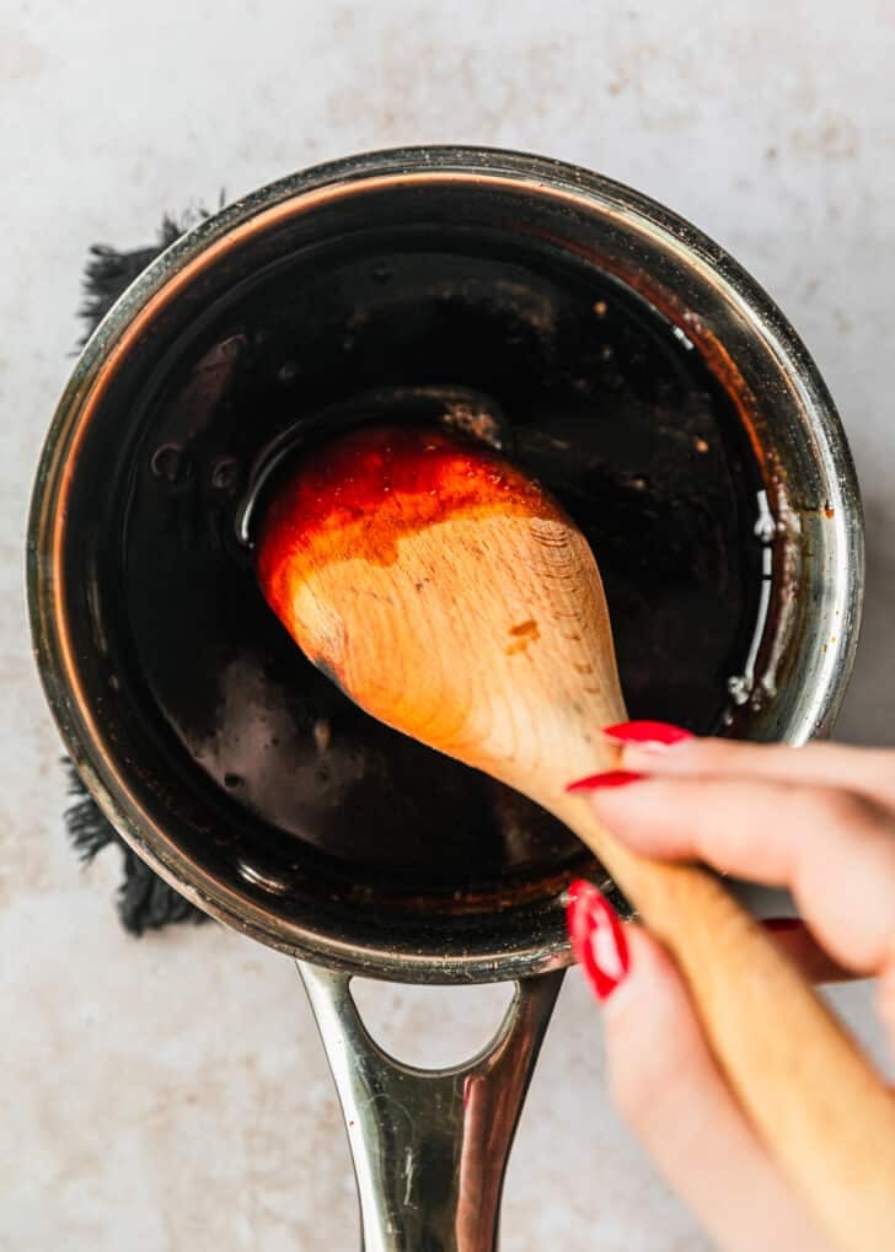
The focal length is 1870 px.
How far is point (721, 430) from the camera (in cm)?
34.2
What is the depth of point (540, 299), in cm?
34.3
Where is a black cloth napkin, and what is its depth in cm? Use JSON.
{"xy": [84, 811], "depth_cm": 38.4}
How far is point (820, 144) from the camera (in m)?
0.388
